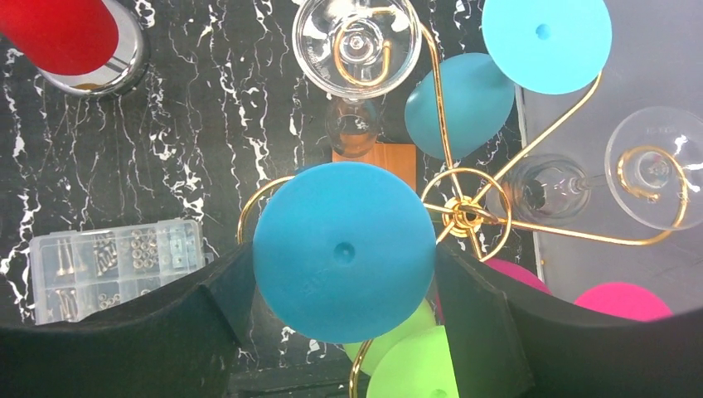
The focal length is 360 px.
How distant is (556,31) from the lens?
19.9cm

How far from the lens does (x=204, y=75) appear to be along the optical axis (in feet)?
1.67

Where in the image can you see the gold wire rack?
[461,214]

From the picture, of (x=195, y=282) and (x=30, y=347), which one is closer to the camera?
(x=30, y=347)

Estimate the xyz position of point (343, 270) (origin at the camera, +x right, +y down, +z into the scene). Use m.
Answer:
(-0.003, 0.027, 0.145)

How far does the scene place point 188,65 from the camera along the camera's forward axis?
0.51m

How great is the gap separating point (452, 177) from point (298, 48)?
11.3 cm

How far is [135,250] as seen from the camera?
46.2 cm

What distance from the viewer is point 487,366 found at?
0.09 m

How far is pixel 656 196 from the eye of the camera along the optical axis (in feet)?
0.66

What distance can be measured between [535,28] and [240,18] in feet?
1.47

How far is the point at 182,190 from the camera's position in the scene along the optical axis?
1.648ft

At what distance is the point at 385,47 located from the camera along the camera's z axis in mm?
198

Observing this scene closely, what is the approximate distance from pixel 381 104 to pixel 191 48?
0.28 metres

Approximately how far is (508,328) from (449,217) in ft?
0.44

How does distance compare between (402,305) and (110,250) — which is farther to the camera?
(110,250)

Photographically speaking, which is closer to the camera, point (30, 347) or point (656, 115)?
point (30, 347)

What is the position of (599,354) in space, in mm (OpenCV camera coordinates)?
(36, 22, 51)

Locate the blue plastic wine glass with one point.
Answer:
[348,207]
